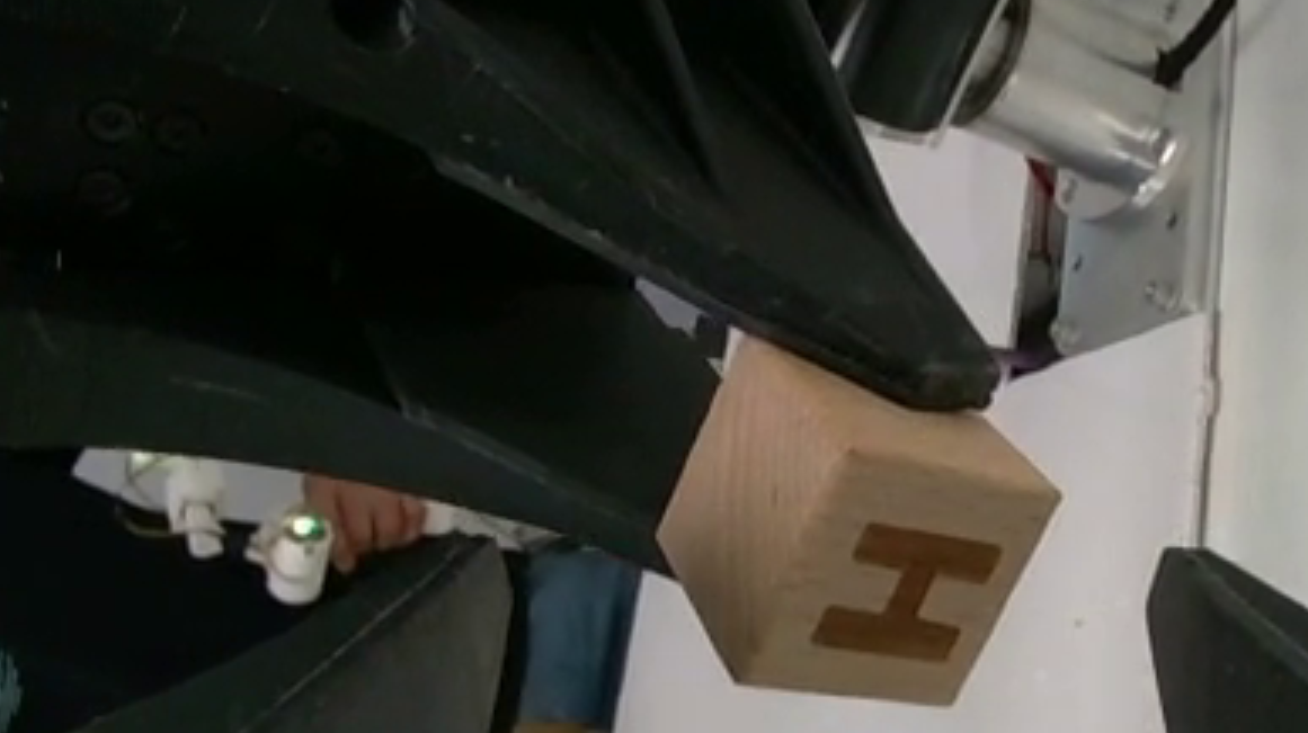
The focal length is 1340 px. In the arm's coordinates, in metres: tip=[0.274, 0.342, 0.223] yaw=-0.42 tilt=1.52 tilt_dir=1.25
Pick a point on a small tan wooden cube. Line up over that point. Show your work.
Small tan wooden cube: at (853, 538)
Where the gripper would land: (818, 581)
Offset right in the image ≈ 0.016 m
Offset up in the image ≈ -0.003 m
Image right, in the arm's axes = (cos(yaw), sin(yaw)) = (cos(-0.42), sin(-0.42)) = (0.913, -0.408)
Image up, in the arm's axes = (-sin(yaw), cos(yaw)) = (0.408, 0.913)
Move = offset right × image right + offset up × image up = 0.016 × (0.913, -0.408) + (-0.003) × (0.408, 0.913) = (0.013, -0.009) m
New position = tip + move = (0.274, 0.342) + (0.013, -0.009) = (0.287, 0.333) m
Distance to move = √(0.013² + (-0.009)²) = 0.016 m
Already lined up (within 0.02 m)? 0.016 < 0.02, so yes
